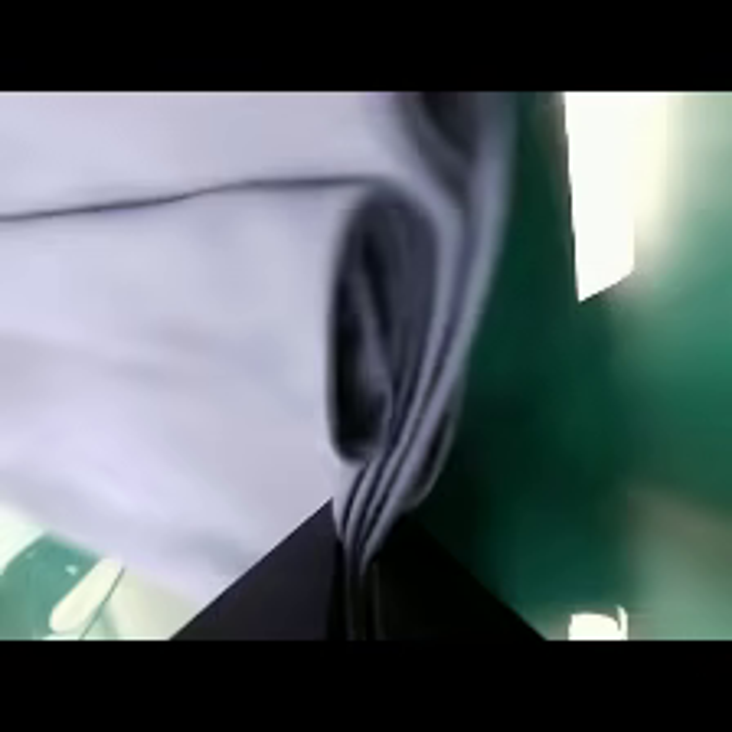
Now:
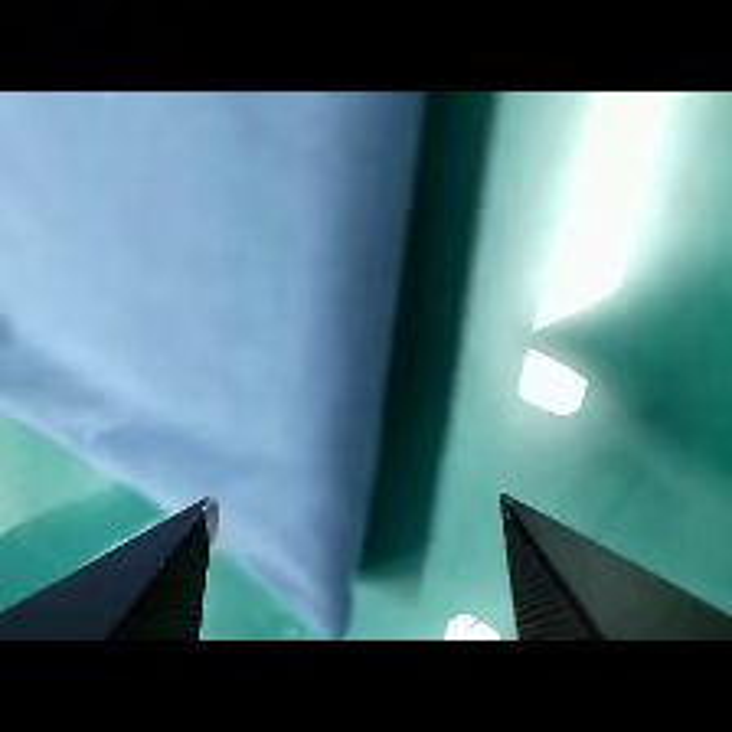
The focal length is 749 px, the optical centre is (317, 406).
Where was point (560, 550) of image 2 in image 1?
on the gripper
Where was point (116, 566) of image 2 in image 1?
on the gripper
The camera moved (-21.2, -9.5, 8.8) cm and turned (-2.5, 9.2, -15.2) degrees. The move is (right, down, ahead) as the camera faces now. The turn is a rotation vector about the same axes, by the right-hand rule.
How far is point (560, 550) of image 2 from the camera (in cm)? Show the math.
In image 1: it moves with the camera, so can't triangulate
Estimated depth ≈ 14.3 cm
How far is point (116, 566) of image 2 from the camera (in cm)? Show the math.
In image 1: it moves with the camera, so can't triangulate
Estimated depth ≈ 12.7 cm
